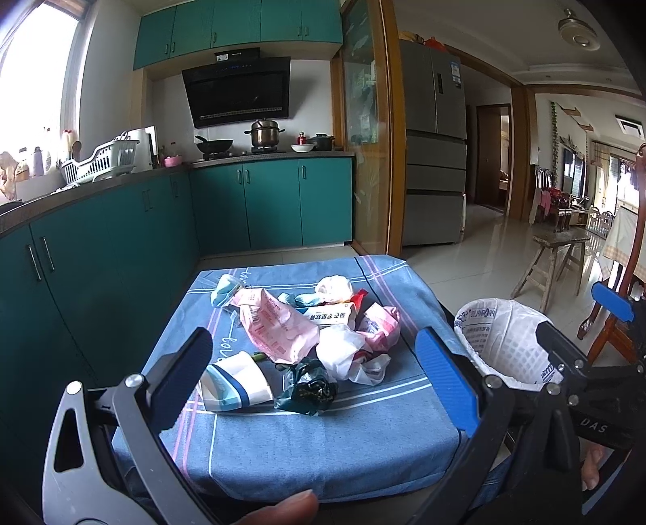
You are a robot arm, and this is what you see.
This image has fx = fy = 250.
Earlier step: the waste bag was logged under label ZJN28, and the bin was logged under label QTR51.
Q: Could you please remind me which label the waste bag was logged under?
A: The waste bag was logged under label ZJN28.
Q: distance between the creased pink plastic bag located at <279, 325> and the point located at <236, 386>? (in meters)
A: 0.10
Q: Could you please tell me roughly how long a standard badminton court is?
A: About 13.4 metres
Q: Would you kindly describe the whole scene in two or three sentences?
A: A table with a striped cloth stands in a kitchen, holding a heap of crumpled packaging, with a white bin beside it. Behind it are cabinets, a stove with pots and a range hood, and a tall fridge stands to the right. Further back, a tiled floor leads past a wooden stool to another room.
Q: please estimate depth for the spot at pixel <278, 182>
(in meters)
A: 1.82
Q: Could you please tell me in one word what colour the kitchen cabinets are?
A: Green
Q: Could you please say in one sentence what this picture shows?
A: A gripper is held over a cloth-covered table with a pile of crumpled bags and wrappers on it, in a home kitchen.
Q: Need depth of the spot at pixel <484, 239> from the camera. (in meters)
A: 2.29
